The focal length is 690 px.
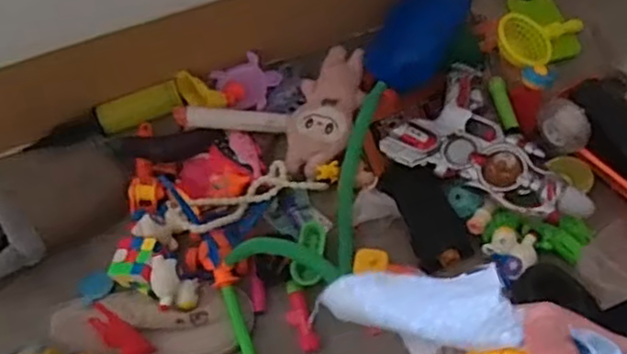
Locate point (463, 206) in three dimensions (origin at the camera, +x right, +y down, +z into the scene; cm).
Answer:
(19.5, 3.8, 88.9)

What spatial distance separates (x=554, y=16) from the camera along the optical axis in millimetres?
1018

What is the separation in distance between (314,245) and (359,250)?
6.0 centimetres

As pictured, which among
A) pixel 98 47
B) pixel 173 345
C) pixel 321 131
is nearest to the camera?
pixel 173 345

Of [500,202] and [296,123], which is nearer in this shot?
[500,202]

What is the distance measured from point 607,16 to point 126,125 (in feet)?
2.432

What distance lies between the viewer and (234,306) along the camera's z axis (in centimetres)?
88.3

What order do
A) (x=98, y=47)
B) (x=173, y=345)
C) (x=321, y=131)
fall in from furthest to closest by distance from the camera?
(x=98, y=47) > (x=321, y=131) > (x=173, y=345)

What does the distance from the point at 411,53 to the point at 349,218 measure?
250mm

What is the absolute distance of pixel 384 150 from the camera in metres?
0.931

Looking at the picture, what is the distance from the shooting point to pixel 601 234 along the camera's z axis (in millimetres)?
863

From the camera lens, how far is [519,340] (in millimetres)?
324

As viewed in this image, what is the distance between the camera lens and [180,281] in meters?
0.896

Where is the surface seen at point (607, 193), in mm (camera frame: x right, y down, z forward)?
(380, 21, 877)

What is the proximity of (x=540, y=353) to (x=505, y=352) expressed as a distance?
0.071 feet

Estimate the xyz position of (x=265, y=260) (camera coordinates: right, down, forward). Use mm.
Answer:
(-62, 110, 908)

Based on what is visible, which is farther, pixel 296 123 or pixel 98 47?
pixel 98 47

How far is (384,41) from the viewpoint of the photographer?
987 millimetres

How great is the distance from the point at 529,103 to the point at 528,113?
0.61 inches

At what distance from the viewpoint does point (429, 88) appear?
95.0 cm

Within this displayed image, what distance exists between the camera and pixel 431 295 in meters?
0.359

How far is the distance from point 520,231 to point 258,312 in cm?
35.5
